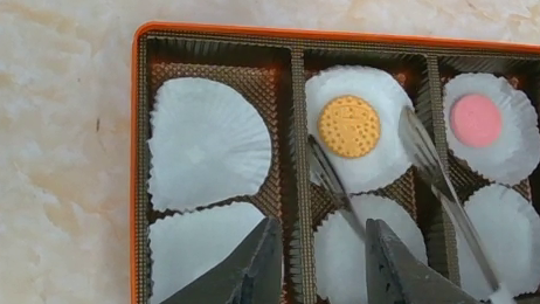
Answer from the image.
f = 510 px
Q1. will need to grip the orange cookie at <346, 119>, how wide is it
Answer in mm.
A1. About 49 mm across.

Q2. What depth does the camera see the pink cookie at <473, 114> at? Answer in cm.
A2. 41.7 cm from the camera.

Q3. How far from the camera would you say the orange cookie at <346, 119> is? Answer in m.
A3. Close to 0.383 m.

